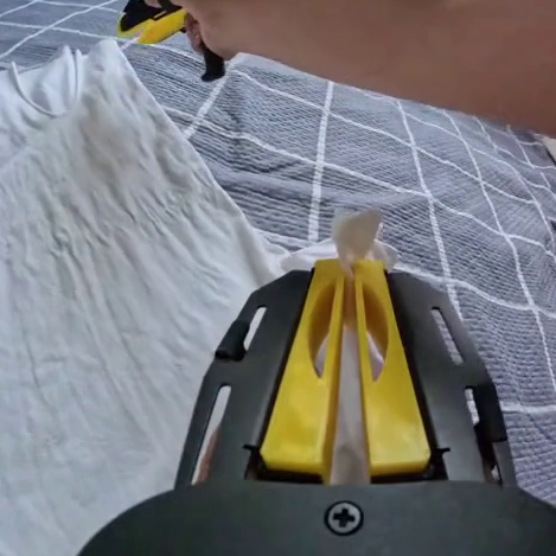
What depth would a depth sensor at the camera report for the spot at pixel column 129, row 263? Reply in plain English. Around 29.9 cm.
Which has more distance from the camera: the spot at pixel column 312, row 221 or the spot at pixel column 122, row 185? Reply in plain English. Farther: the spot at pixel column 312, row 221
Give the 3D distance separating the spot at pixel column 129, row 263 and the spot at pixel column 486, row 179. Reply in plain English. That's roughly 73.9 cm.
Would the spot at pixel column 190, row 250 be farther from the viewpoint than the spot at pixel column 486, row 179? no
how far the spot at pixel column 312, row 221 from the spot at pixel column 122, row 185
Reply in plain English. Looks like 22.5 cm.
